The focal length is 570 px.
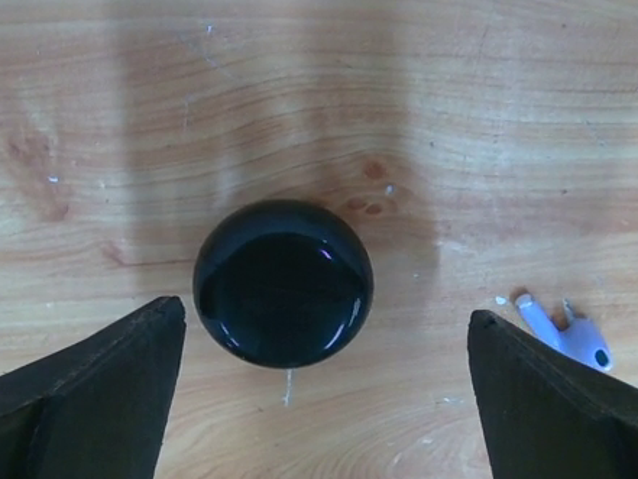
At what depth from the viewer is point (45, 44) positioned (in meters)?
0.142

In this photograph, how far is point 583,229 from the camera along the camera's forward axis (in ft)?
0.542

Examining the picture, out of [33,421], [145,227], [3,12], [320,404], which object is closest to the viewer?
[33,421]

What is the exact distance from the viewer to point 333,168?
15.6cm

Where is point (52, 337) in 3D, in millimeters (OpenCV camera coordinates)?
(-83, 31, 175)

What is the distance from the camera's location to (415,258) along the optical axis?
6.59 inches

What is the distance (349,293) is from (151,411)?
0.179ft

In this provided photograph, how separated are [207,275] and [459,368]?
91 mm

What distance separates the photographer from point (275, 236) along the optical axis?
0.456 feet

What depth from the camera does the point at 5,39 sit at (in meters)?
0.141

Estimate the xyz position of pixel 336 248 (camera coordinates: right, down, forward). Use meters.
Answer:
(0.004, 0.002, 0.141)

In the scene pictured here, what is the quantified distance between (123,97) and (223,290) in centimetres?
5.7

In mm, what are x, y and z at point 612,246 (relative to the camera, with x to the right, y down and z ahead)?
(88, 2, 168)

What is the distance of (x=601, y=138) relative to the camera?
0.155 meters

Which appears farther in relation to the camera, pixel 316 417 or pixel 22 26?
pixel 316 417

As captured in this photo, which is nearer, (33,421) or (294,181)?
(33,421)

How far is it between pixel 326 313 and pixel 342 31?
7.1cm

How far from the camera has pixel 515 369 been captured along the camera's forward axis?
0.351 ft

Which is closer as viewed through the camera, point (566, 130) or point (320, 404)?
point (566, 130)

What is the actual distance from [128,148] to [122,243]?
2.8 centimetres

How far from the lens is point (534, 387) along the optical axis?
0.319ft

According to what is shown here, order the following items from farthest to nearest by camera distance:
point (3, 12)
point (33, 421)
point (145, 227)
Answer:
point (145, 227)
point (3, 12)
point (33, 421)

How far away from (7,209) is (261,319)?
3.12 inches
